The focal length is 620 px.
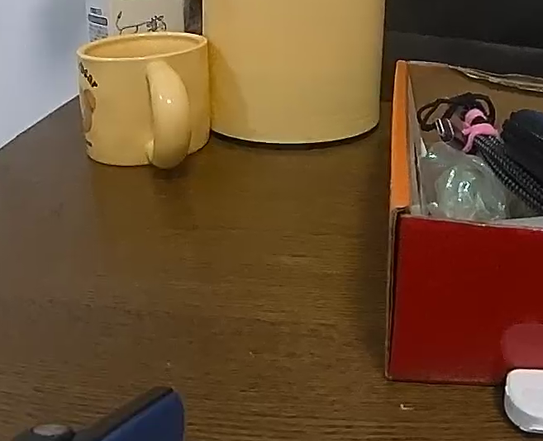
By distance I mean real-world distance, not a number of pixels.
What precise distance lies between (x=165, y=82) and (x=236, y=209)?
0.298 feet

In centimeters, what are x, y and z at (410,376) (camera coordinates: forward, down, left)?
(21.9, 5.8, -5.0)

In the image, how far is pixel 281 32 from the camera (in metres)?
0.411

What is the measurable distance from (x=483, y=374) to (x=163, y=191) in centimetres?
23.8

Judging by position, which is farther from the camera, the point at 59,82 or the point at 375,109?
the point at 59,82

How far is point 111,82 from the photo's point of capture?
1.289 ft

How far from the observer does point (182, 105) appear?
0.369m

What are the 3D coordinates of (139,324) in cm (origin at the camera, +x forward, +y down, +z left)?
(26.4, 4.4, 5.9)

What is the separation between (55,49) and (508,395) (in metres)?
0.693

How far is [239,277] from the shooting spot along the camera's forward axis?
294 mm

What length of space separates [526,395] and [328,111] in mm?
284

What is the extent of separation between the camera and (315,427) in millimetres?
206

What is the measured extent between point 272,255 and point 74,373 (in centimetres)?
12.0

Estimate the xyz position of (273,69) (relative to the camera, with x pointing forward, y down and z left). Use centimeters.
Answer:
(42.2, -10.4, 0.0)

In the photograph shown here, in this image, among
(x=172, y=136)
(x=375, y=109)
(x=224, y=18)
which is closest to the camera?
(x=172, y=136)

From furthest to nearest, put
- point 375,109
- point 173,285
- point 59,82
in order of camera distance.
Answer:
point 59,82, point 375,109, point 173,285

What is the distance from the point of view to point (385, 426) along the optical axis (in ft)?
0.668

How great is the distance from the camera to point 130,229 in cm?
34.2

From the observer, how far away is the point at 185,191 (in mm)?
384

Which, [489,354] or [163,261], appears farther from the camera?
[163,261]

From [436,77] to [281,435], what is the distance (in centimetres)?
26.6

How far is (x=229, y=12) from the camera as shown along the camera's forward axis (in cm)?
41.8
